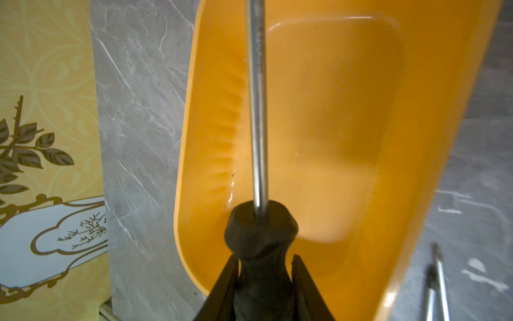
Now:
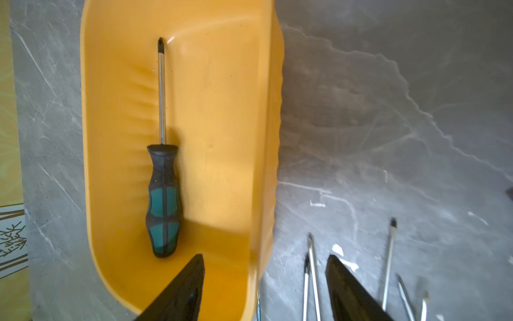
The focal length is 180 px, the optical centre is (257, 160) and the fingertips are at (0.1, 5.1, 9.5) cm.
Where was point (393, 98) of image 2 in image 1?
out of view
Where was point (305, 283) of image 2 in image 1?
[429, 300]
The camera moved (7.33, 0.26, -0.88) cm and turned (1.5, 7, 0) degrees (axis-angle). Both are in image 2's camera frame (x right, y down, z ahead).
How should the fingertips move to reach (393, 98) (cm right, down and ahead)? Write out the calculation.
Match in image 1: out of view, so can't triangulate
Depth ≈ 13.5 cm
Right of the camera ≈ 10.2 cm
Down from the camera ≈ -4.4 cm
From the fingertips = (right, down, depth) − fingertips = (10.2, -4.4, 13.5) − (0.1, 5.1, 9.5) = (10.1, -9.5, 4.0) cm
Between the fingers? no
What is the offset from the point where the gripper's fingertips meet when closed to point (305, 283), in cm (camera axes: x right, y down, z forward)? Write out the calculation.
Match in image 1: (429, 300)
Lens distortion: small
With the camera's turn undone = (429, 300) rotated by (-1.5, -7, 0) degrees = (394, 293)
Parallax in x = 394 − 305 = 89 px
Pixels from centre = 394 − 257 = 137 px
Depth = (focal length × move right − pixels from centre × move ahead) ÷ parallax = (180 × 7.33 − 137 × (-0.88)) ÷ 89 = (1319.4 − (-120.56)) ÷ 89 = 1439.96 ÷ 89 = 16.2 cm
Right of the camera ≈ 4.3 cm
Down from the camera ≈ 10.3 cm
From the fingertips = (right, down, depth) − fingertips = (4.3, 10.3, 16.2) − (0.1, 5.1, 9.5) = (4.2, 5.2, 6.7) cm
Between the fingers? no
